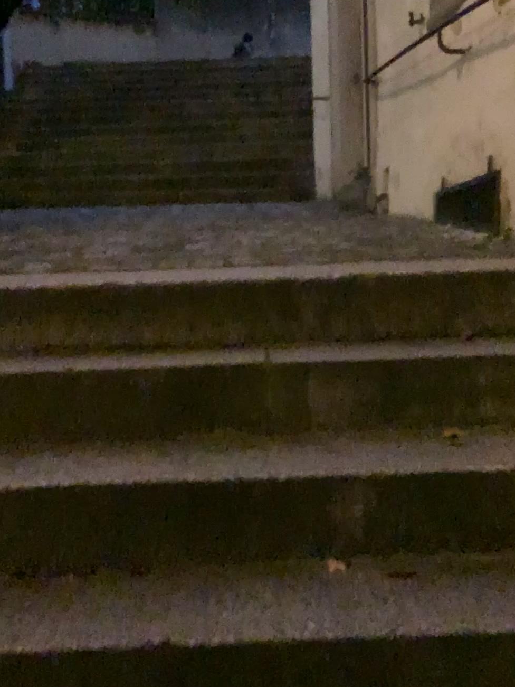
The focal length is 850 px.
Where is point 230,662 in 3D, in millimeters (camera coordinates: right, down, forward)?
(-40, 467, 1225)

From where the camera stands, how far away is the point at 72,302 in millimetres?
2117

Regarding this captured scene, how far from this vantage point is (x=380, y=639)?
4.03ft

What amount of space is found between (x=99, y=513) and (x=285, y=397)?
48cm

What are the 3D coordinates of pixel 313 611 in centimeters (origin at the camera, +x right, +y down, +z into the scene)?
(9, 41, 129)

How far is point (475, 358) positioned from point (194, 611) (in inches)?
35.6

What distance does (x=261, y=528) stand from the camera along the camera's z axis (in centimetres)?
151

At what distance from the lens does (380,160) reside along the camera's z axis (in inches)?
193

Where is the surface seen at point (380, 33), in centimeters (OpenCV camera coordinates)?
(68, -171, 475)

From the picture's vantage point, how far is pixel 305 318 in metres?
2.08

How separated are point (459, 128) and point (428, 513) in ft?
8.25

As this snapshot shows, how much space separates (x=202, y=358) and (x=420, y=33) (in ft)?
9.77

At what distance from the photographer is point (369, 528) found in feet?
4.94

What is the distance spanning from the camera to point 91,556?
1.52m

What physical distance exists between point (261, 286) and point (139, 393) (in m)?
0.48

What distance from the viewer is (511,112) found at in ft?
10.1

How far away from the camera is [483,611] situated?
1.28 meters
